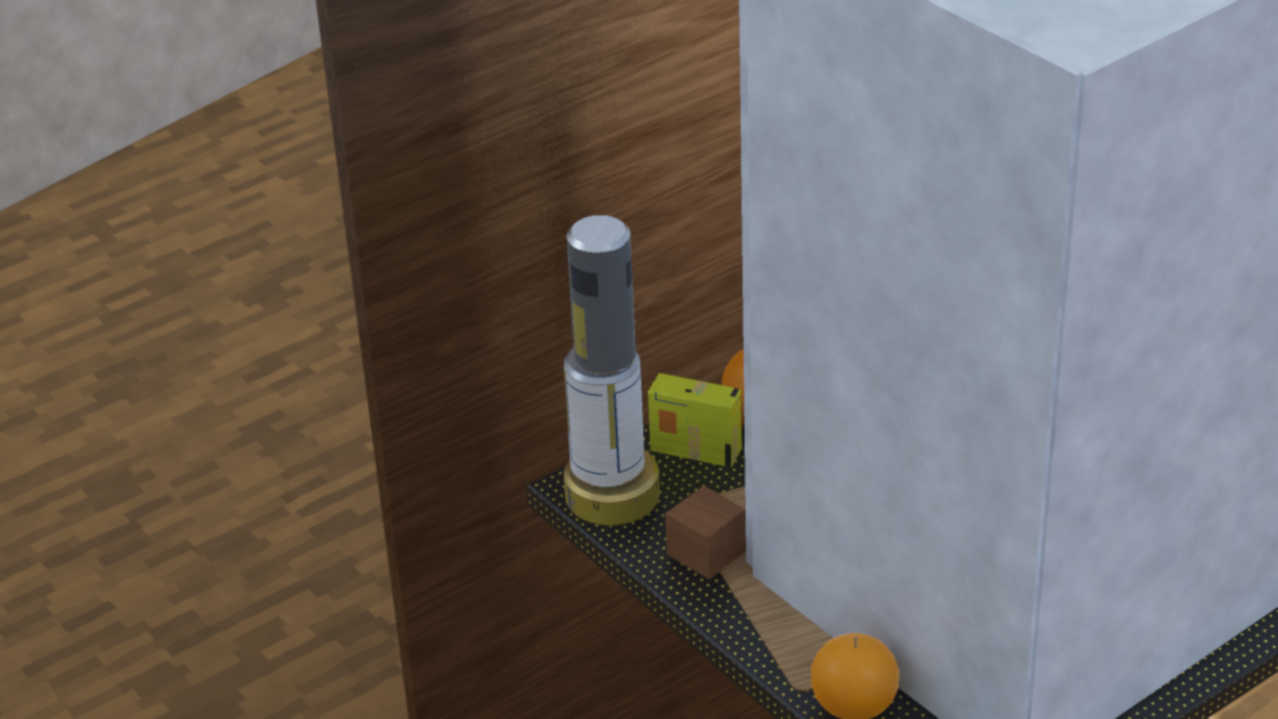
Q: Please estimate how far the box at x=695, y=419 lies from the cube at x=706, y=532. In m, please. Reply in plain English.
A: The cube at x=706, y=532 lies at a distance from the box at x=695, y=419 of about 0.16 m.
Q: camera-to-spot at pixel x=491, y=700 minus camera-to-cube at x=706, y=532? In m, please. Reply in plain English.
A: Along the depth axis, the spot at pixel x=491, y=700 lies beyond the cube at x=706, y=532 by 0.65 m.
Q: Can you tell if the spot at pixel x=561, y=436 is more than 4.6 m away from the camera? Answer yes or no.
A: no
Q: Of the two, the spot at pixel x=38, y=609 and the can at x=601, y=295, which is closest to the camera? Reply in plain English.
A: Between the can at x=601, y=295 and the spot at pixel x=38, y=609, the nearer to the camera turns out to be the can at x=601, y=295.
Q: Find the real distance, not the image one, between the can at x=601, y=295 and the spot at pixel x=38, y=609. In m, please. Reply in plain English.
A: The estimated distance from the spot at pixel x=38, y=609 to the can at x=601, y=295 is 1.68 m.
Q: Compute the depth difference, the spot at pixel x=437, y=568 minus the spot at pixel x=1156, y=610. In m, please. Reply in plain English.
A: Relative to the camera, the spot at pixel x=437, y=568 is deeper than the spot at pixel x=1156, y=610 by 0.66 m.
